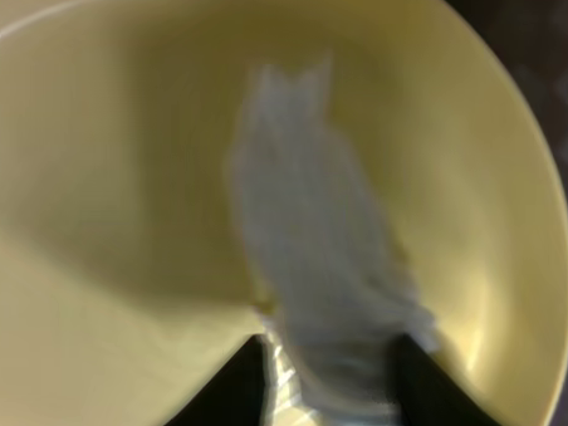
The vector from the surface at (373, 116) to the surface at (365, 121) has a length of 3 millimeters.
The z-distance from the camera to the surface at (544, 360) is 117 millimeters.
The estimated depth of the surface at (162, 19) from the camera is 97 millimeters.
